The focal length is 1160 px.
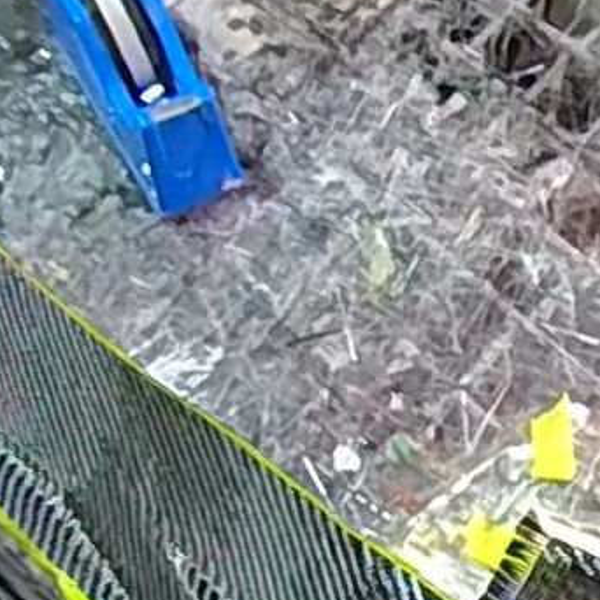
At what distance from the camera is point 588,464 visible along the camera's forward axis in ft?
1.64

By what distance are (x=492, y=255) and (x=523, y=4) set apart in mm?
185

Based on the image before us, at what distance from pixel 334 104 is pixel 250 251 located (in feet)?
0.38

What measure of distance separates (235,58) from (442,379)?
256 mm

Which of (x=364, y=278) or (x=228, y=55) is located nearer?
(x=364, y=278)

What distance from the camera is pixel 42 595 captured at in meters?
0.54

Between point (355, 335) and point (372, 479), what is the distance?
87mm

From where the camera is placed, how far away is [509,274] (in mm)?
674

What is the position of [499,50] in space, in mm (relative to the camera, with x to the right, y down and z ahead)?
(129, -162, 744)

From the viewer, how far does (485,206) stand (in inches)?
27.25

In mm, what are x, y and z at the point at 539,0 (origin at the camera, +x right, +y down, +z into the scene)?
(157, -196, 752)

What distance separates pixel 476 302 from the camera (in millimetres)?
669

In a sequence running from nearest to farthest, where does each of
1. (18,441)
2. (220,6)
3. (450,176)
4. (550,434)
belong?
(550,434) → (18,441) → (450,176) → (220,6)

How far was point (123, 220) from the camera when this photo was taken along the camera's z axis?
726 mm

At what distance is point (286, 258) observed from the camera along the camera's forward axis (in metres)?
0.70

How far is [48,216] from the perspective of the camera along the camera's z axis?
730 millimetres

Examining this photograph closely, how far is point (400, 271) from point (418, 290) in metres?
0.02

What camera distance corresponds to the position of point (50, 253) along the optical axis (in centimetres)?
72.5

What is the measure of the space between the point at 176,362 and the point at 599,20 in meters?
0.35

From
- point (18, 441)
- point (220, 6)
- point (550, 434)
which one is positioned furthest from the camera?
point (220, 6)

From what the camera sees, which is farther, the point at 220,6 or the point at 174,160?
the point at 220,6

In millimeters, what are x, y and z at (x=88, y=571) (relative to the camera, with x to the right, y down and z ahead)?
(-103, 133, 576)

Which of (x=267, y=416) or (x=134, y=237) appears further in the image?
(x=134, y=237)
